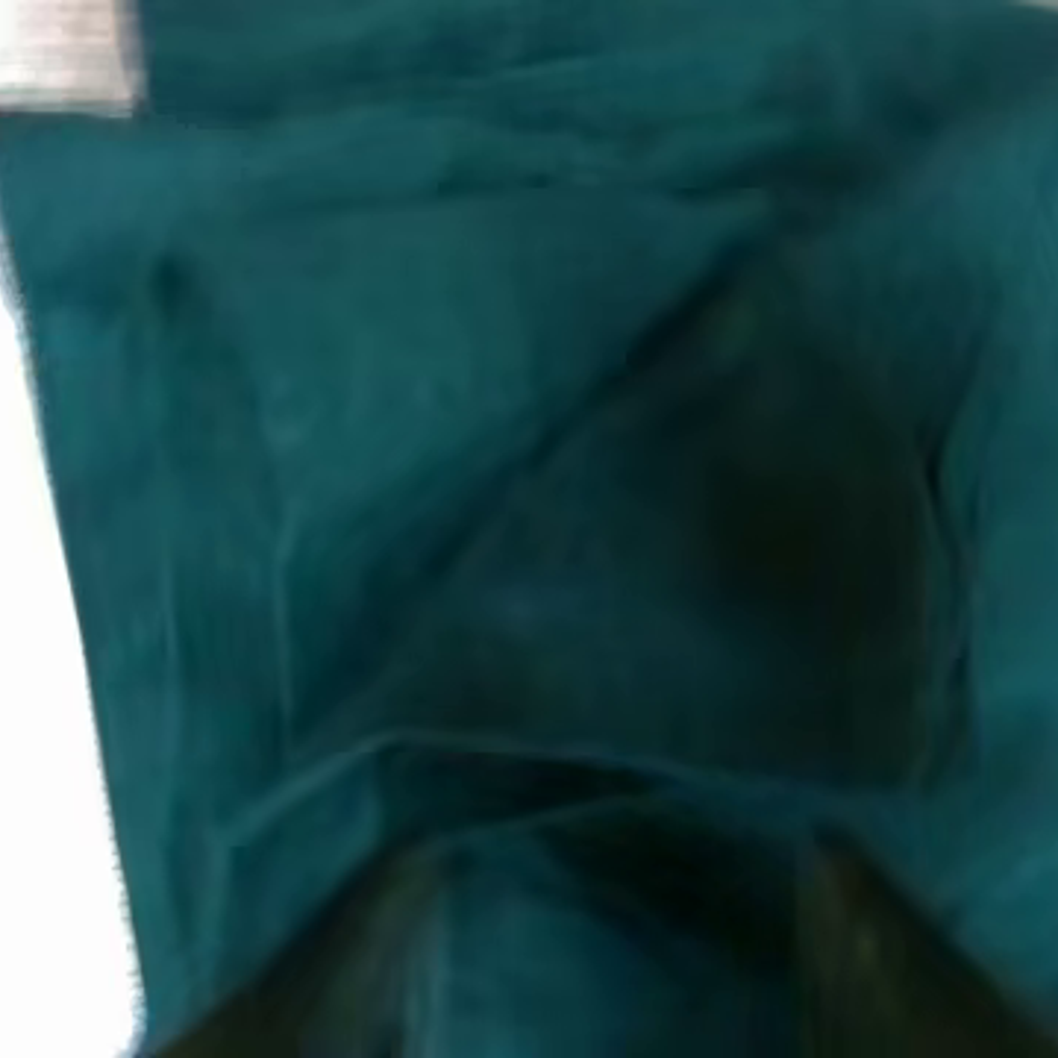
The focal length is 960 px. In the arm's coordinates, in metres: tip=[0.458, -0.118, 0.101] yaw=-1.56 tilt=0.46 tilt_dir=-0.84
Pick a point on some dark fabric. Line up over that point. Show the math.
Dark fabric: at (636, 342)
Going straight down, the gripper lands at: (437, 615)
Offset right in the picture ~ 0.043 m
Offset up in the picture ~ 0.057 m
Picture right, in the arm's axes = (cos(yaw), sin(yaw)) = (cos(-1.56), sin(-1.56)) = (0.011, -1.000)
Picture up, in the arm's axes = (-sin(yaw), cos(yaw)) = (1.000, 0.011)
Move = offset right * picture right + offset up * picture up = 0.043 * (0.011, -1.000) + 0.057 * (1.000, 0.011) = (0.057, -0.042) m
Target = tip + move = (0.458, -0.118) + (0.057, -0.042) = (0.515, -0.160) m
Length of the move = sqrt(0.057**2 + (-0.042)**2) = 0.071 m
Already lined up (within 0.02 m)? 0.071 >= 0.02, so no
